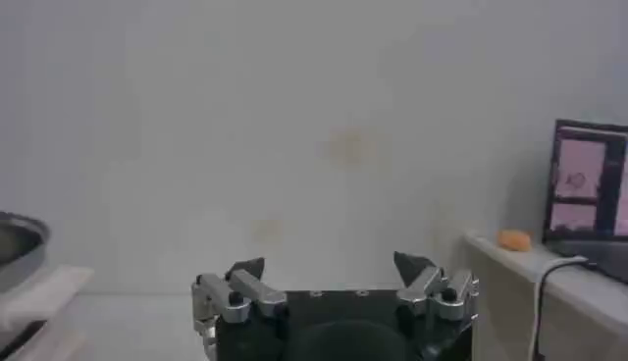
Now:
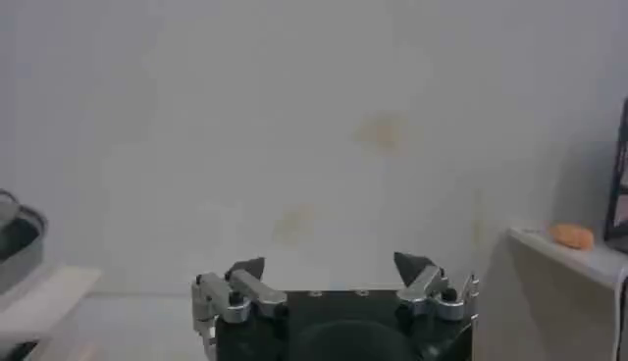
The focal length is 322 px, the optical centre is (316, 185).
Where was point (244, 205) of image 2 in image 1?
[224, 213]
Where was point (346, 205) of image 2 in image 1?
[316, 213]
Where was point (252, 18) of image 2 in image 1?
[231, 49]
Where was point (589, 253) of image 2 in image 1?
[527, 254]
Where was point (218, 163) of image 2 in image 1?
[200, 175]
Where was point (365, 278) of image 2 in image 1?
[333, 278]
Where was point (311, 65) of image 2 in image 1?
[283, 90]
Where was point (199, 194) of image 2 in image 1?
[184, 203]
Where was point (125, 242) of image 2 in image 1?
[116, 246]
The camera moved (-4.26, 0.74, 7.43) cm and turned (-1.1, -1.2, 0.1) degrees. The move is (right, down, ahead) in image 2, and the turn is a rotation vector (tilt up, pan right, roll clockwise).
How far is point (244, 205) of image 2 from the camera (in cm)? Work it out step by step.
In image 1: (224, 213)
Lens distortion: small
With the camera's turn undone = (224, 213) rotated by (1.1, 1.2, -0.1) degrees = (231, 207)
Parallax in x = 231 − 244 = -13 px
Pixels from centre = 231 − 316 = -85 px
Depth = (focal length × move right − pixels from centre × move ahead) ÷ parallax = (322 × (-4.26) − (-85) × 7.43) ÷ (-13) = (-1371.72 − (-631.55)) ÷ (-13) = -740.17 ÷ (-13) = 56.9 cm
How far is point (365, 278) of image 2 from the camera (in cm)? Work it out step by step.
In image 1: (333, 278)
Lens distortion: small
With the camera's turn undone = (333, 278) rotated by (1.1, 1.2, -0.1) degrees = (340, 271)
Parallax in x = 340 − 365 = -25 px
Pixels from centre = 340 − 316 = 24 px
Depth = (focal length × move right − pixels from centre × move ahead) ÷ parallax = (322 × (-4.26) − 24 × 7.43) ÷ (-25) = (-1371.72 − 178.32) ÷ (-25) = -1550.04 ÷ (-25) = 62.0 cm
